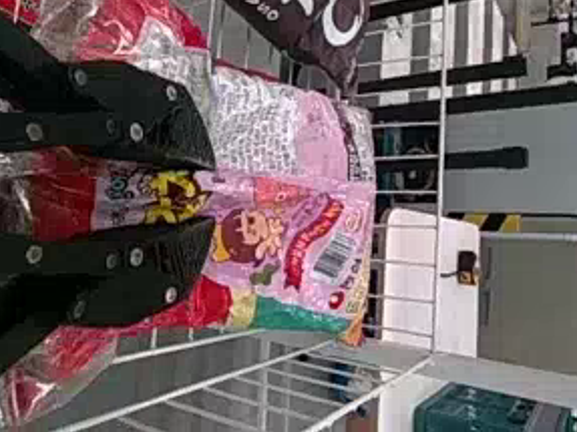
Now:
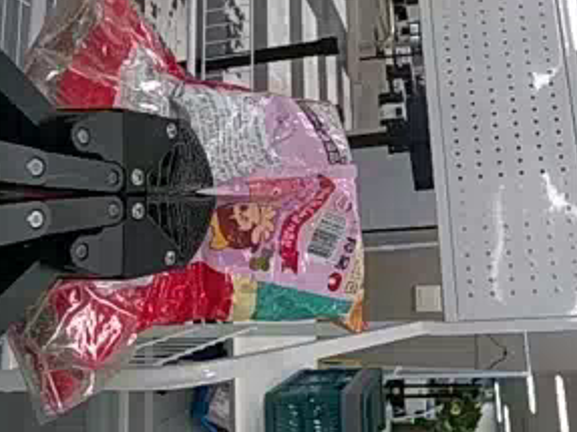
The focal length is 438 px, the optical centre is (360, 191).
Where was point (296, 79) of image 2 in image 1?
[459, 43]
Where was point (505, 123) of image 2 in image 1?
out of view
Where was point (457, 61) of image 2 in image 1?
out of view
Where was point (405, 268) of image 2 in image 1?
out of view
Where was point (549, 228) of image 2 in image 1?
out of view
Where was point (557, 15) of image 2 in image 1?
out of view
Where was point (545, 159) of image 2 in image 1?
out of view
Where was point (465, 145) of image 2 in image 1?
out of view
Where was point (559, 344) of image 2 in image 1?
out of view
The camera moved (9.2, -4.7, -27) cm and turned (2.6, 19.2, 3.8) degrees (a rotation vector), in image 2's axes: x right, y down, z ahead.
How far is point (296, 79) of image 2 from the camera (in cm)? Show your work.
Same point in image 1: (459, 43)
Lens distortion: small
Corrected for the turn = (459, 43) rotated by (-2.6, -19.2, -3.8) degrees = (301, 66)
Parallax in y = 66 - 79 = -13 px
Pixels from centre = 66 - 191 = -125 px
Depth = (focal length * move down - pixels from centre * move ahead) / parallax = (438 * (-4.7) - (-125) * (-27)) / (-13) = (-2058.6 - 3375) / (-13) = -5433.6 / (-13) = 418.0 cm
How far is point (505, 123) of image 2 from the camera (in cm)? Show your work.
Same point in image 1: out of view, so can't triangulate
Estimated depth ~ 55.7 cm
